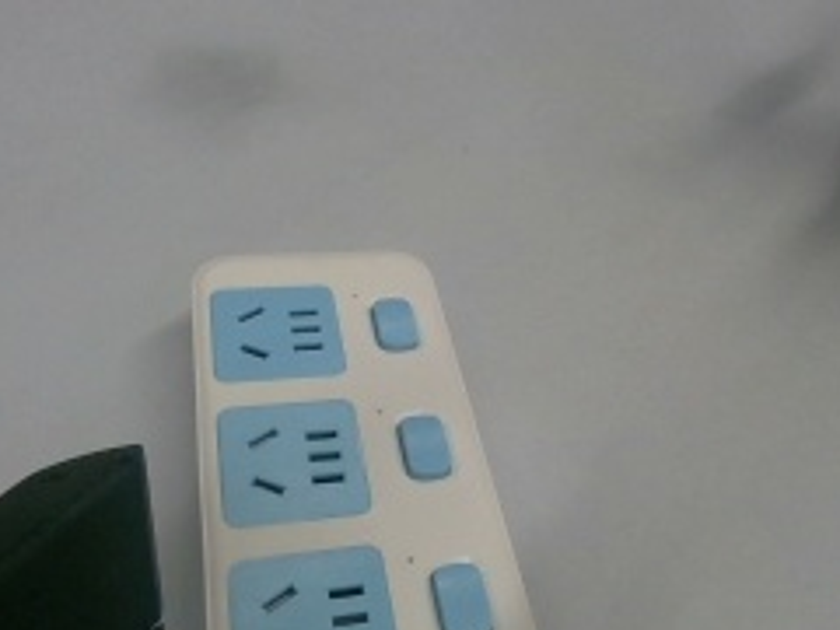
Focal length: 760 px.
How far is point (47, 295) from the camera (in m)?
0.241
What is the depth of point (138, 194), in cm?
27.5
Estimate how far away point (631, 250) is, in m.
0.301
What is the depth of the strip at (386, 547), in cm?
17.5
